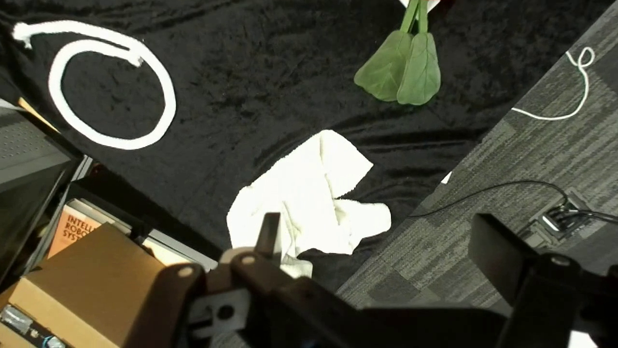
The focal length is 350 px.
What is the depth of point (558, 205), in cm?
134.4
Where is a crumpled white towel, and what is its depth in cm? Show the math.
Pixel: (299, 194)
Edges: (274, 163), (334, 253)
Size in the image = √((334 - 274)² + (253 - 163)²) = 108 px
Real size ≈ 16.2 cm
Depth = focal length · real size / size in the image = 350 · 16.2 / 108 = 52.5 cm
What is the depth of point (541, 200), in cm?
135.0
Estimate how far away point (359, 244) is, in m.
0.524
